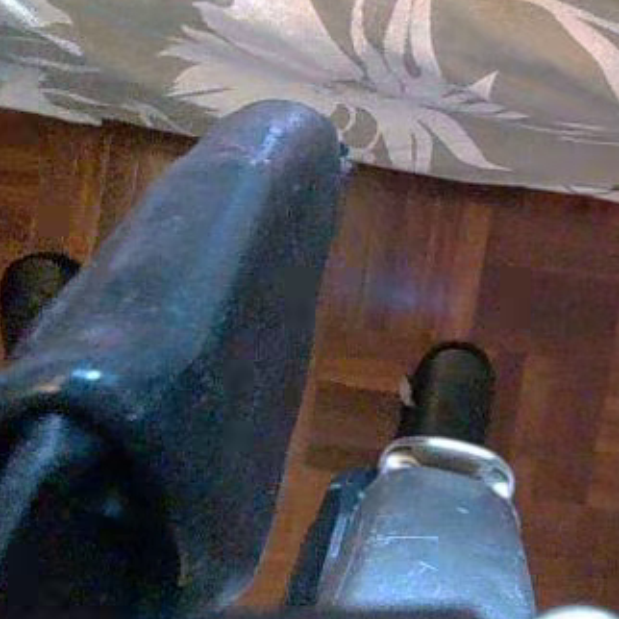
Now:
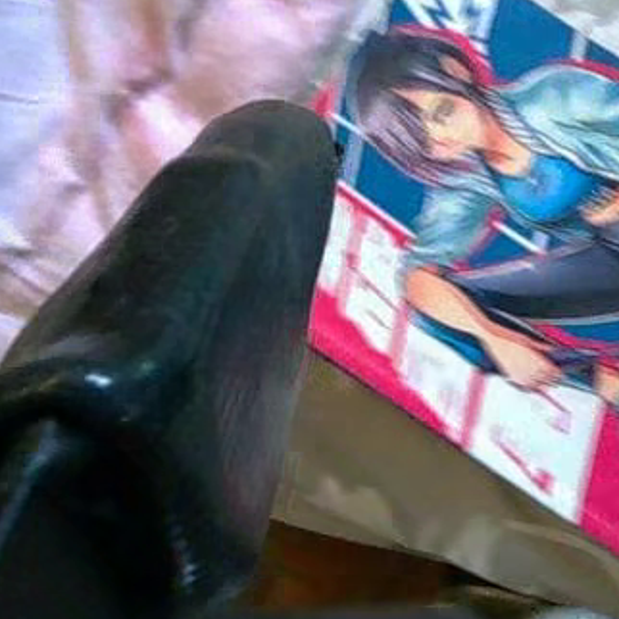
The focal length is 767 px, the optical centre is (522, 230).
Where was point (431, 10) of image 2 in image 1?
out of view
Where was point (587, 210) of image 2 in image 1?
out of view
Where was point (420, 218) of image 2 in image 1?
out of view
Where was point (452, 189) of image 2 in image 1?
out of view
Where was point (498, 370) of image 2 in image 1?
out of view
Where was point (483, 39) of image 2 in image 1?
out of view
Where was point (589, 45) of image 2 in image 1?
out of view
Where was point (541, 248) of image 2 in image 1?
out of view
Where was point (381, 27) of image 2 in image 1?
out of view
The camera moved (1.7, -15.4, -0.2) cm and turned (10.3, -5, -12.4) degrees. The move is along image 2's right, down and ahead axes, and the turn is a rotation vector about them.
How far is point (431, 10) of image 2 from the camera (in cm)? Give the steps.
Same point in image 1: out of view, so can't triangulate
Estimated depth ≈ 28.4 cm
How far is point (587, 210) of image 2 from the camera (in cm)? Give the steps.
Same point in image 1: out of view, so can't triangulate
Estimated depth ≈ 27.6 cm
